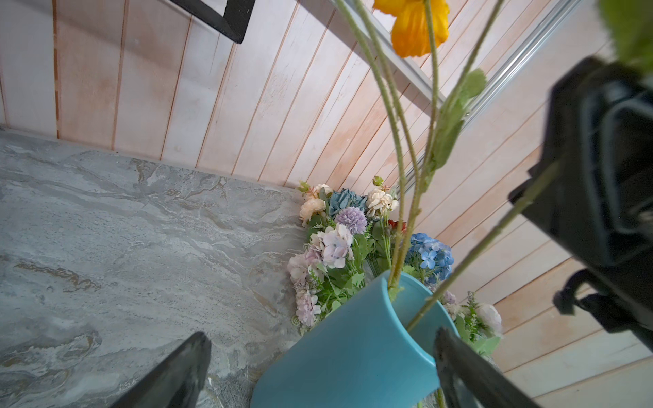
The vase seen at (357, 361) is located 3.1 inches from the end effector's fingertips.
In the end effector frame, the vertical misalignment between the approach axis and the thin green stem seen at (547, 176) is 2.1 inches up.
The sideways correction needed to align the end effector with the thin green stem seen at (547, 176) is 4.1 inches right.
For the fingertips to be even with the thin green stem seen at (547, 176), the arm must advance 1.4 inches.
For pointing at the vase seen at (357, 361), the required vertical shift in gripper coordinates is down.
